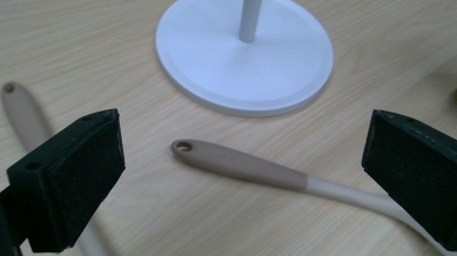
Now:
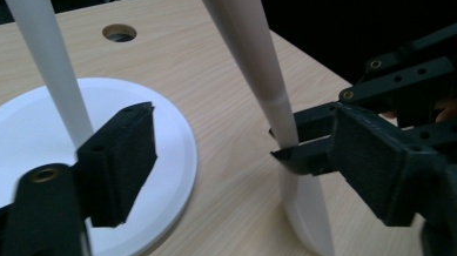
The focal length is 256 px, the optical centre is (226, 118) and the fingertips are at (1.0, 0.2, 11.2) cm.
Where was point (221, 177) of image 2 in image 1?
[352, 71]
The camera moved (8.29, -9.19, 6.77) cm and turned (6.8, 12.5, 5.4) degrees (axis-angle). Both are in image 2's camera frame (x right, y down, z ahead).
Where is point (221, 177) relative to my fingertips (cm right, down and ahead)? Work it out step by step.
In image 1: (352, 71)
Lens distortion: small
Without the rotation = (352, 71) rotated by (-6.8, -12.5, -5.4) degrees = (284, 96)
Shift in y = 96 - 177 = -81 px
Pixels from centre = 96 - 118 = -22 px
Depth = (focal length · move down - pixels from centre · move ahead) / shift = (256 · (-9.19) - (-22) · 6.77) / (-81) = (-2352.64 - (-148.94)) / (-81) = -2203.7 / (-81) = 27.2 cm
Right of the camera = (x - centre x) · depth / focal length = (221 - 226) · 27.2 / 256 = -0.5 cm
Down from the camera = (y - centre y) · depth / focal length = (177 - 118) · 27.2 / 256 = 6.3 cm
Offset = (right, down, depth) - fingertips = (-0.5, 6.3, 27.2) - (1.0, 0.2, 11.2) = (-1.5, 6.1, 16.0) cm
Is that point where the fingertips would close? no
